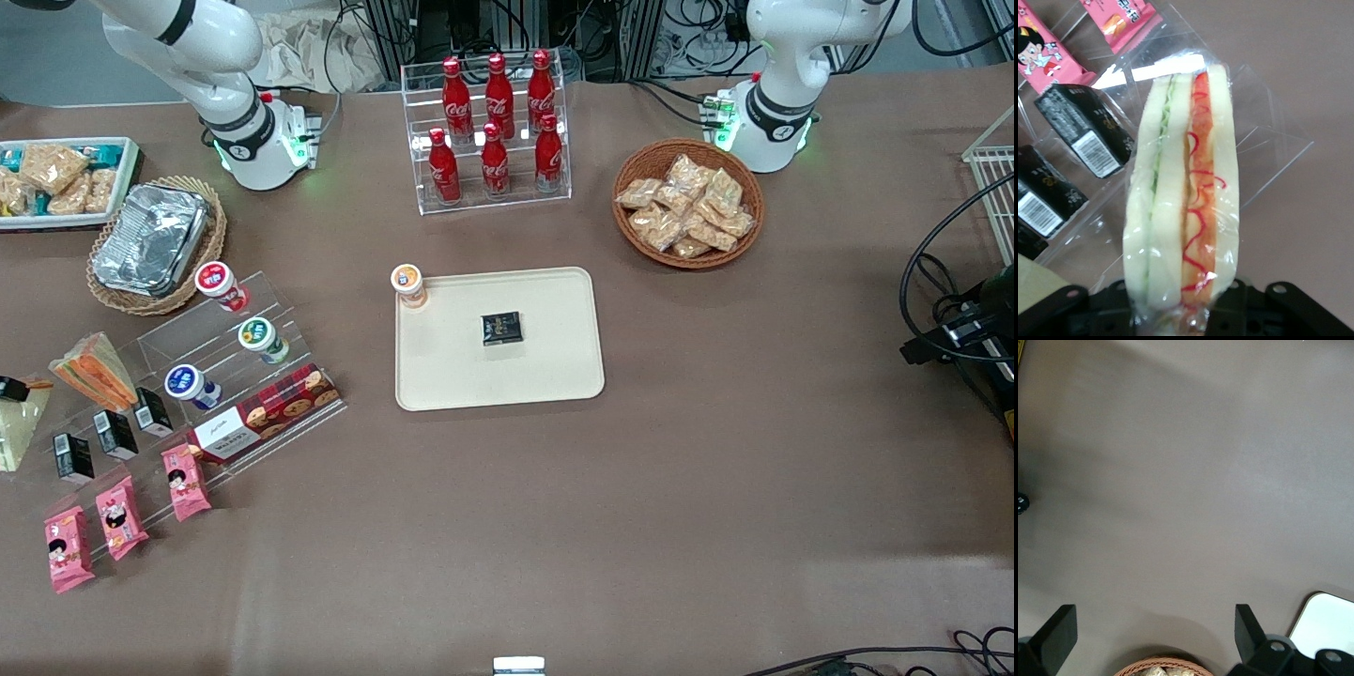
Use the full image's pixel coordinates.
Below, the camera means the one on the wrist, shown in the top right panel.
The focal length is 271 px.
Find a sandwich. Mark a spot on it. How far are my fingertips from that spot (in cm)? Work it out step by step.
Where the fingertips would meet: at (1184, 261), depth ≈ 15.5 cm
Sandwich: at (1184, 183), depth ≈ 11.5 cm
Forward = object depth − fingertip depth = 11.5 − 15.5 = -4.0 cm
Right of the fingertips ≈ 0.2 cm
Down from the fingertips ≈ -4.7 cm
Total distance = √(forward² + right² + down²) = √((-4.0)² + 0.2² + (-4.7)²) = 6.2 cm
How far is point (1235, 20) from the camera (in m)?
0.311
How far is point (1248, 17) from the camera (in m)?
0.311
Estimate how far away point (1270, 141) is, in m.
0.341
